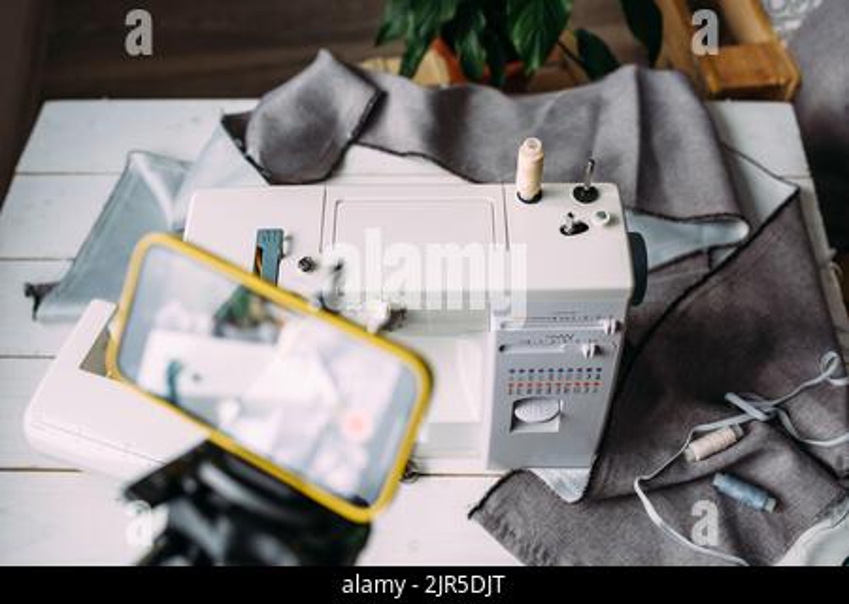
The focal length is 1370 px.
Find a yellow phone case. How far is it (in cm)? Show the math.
Location: (306, 310)
Opposite edges: (133, 265), (400, 469)
Apparent size = √((400 − 133)² + (469 − 265)²) = 336 px
Physical size ≈ 14.5 cm
Distance = focal length × physical size / apparent size = 1370 × 14.5 / 336 = 59.1 cm
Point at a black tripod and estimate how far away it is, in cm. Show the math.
Location: (240, 516)
Opposite edges: (125, 491), (365, 544)
Apparent size = √((365 − 125)² + (544 − 491)²) = 246 px
Physical size ≈ 11.6 cm
Distance = focal length × physical size / apparent size = 1370 × 11.6 / 246 = 64.6 cm
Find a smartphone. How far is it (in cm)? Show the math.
Location: (270, 374)
Opposite edges: (127, 287), (406, 457)
Apparent size = √((406 − 127)² + (457 − 287)²) = 327 px
Physical size ≈ 14.1 cm
Distance = focal length × physical size / apparent size = 1370 × 14.1 / 327 = 59.1 cm
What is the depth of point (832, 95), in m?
0.91
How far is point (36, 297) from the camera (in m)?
0.79
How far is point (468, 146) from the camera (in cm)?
85.1
